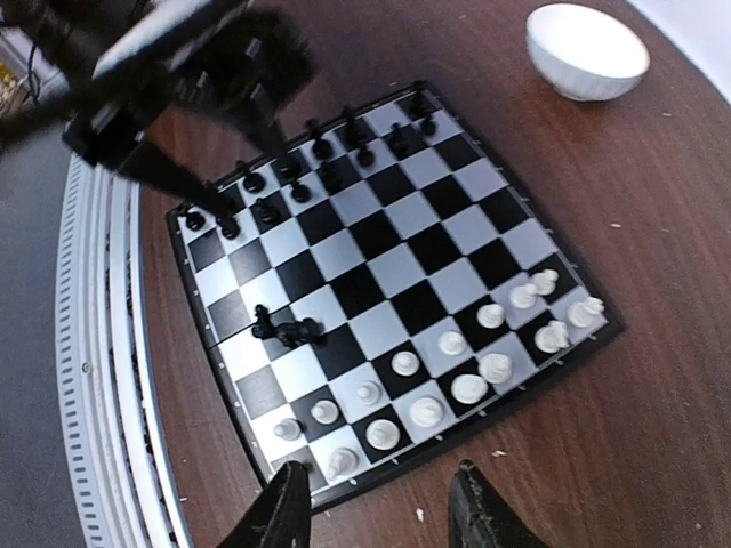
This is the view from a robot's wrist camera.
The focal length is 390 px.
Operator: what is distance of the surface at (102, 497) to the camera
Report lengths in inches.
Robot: 9.8 inches
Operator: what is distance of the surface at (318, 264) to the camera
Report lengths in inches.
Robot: 11.2 inches
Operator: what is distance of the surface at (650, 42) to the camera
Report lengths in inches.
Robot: 14.0 inches
